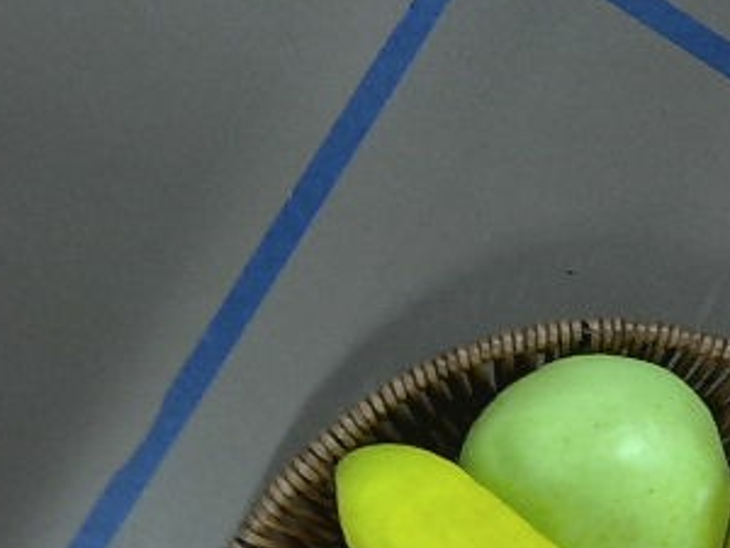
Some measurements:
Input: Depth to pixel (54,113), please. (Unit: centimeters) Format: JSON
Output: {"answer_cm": 34}
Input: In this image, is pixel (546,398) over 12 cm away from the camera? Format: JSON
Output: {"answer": true}
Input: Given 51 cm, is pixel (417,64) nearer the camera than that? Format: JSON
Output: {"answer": true}
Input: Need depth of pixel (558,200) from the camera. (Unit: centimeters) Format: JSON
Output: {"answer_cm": 35}
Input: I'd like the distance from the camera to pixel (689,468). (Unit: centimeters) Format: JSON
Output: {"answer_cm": 28}
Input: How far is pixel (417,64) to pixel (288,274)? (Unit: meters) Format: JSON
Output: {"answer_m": 0.08}
